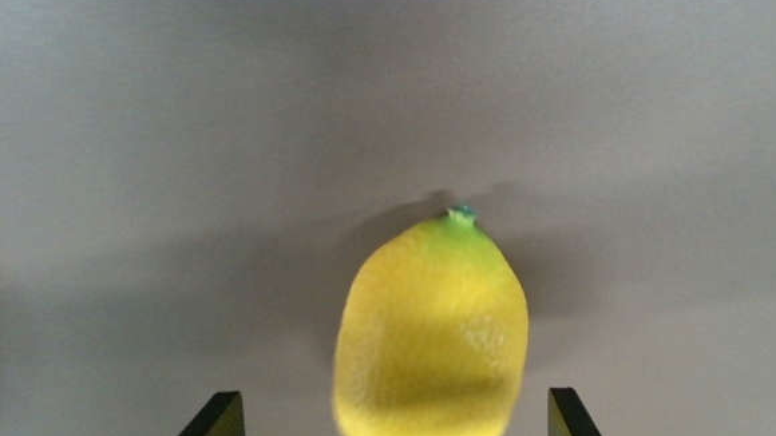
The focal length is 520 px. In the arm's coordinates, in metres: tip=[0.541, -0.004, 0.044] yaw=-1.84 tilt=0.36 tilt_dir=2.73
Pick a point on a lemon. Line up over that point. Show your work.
Lemon: at (432, 347)
Going straight down, the gripper lands at: (397, 396)
Gap right in the image ≈ 0.012 m
Gap up in the image ≈ 0.025 m
Image right, in the arm's axes = (cos(yaw), sin(yaw)) = (cos(-1.84), sin(-1.84)) = (-0.266, -0.964)
Image up, in the arm's axes = (-sin(yaw), cos(yaw)) = (0.964, -0.266)
Move = gap right × image right + gap up × image up = 0.012 × (-0.266, -0.964) + 0.025 × (0.964, -0.266) = (0.021, -0.018) m
New position = tip + move = (0.541, -0.004) + (0.021, -0.018) = (0.562, -0.022) m
Distance to move = √(0.021² + (-0.018)²) = 0.028 m
Lined up before the move (within 0.02 m)? 0.028 ≥ 0.02, so no
